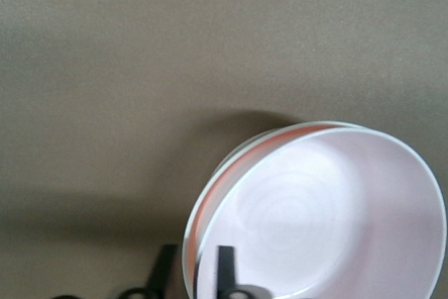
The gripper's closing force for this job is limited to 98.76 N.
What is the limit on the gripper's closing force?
98.76 N
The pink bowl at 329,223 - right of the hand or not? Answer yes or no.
Yes.
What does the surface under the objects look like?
Plain, brownish-grey
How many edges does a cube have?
A cube has twelve edges.
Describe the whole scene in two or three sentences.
A stack of nested round bowls sits on a plain brownish-grey surface, with a pale pinkish bowl on top and an orange-coral layer showing beneath it. The dark tips of a gripper are visible at the bottom edge, and a soft shadow falls to the left of the stack.
